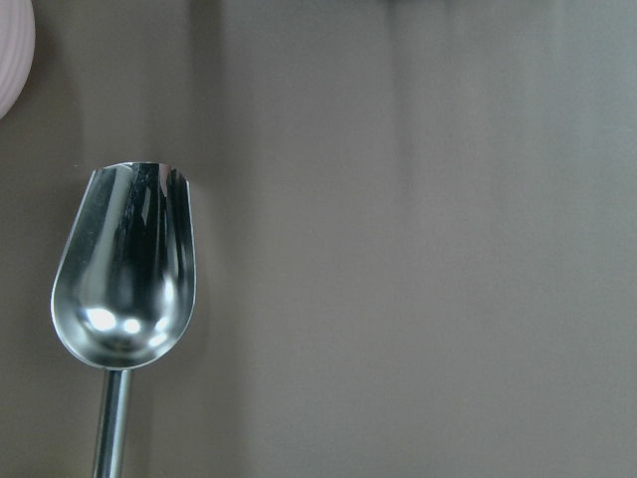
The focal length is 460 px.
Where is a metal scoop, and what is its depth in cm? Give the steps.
Location: (122, 298)
Edge pixels: (52, 298), (180, 335)
Size in pixels = sqrt((180 - 52)^2 + (335 - 298)^2) = 133 px
Physical size ≈ 9.0 cm
Distance from the camera = focal length * physical size / size in pixels = 460 * 9.0 / 133 = 31.1 cm
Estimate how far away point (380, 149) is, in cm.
35.0
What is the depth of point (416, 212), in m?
0.352
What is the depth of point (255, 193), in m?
0.351
